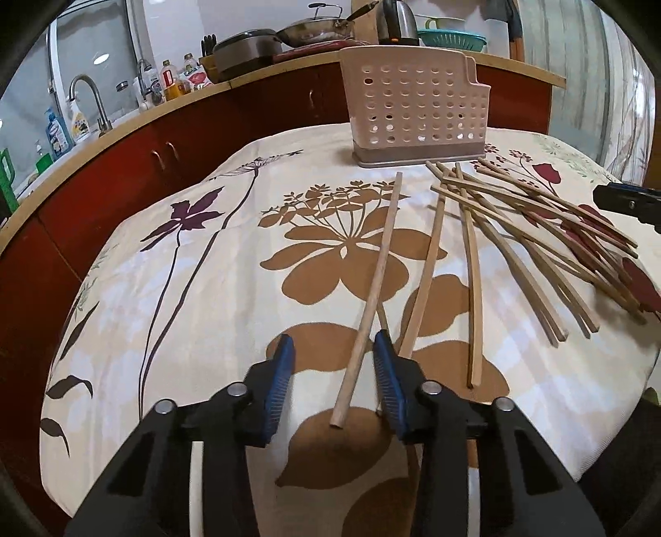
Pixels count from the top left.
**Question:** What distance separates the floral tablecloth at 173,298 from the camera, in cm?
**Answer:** 17.8 centimeters

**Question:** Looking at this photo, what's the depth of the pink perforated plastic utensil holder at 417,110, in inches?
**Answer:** 8.8 inches

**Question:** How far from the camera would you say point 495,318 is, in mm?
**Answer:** 125 millimeters

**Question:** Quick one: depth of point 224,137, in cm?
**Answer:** 76.2 centimeters

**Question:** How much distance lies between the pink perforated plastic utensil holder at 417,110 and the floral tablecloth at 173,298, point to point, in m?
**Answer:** 0.307 meters

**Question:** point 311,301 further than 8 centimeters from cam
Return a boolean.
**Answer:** true

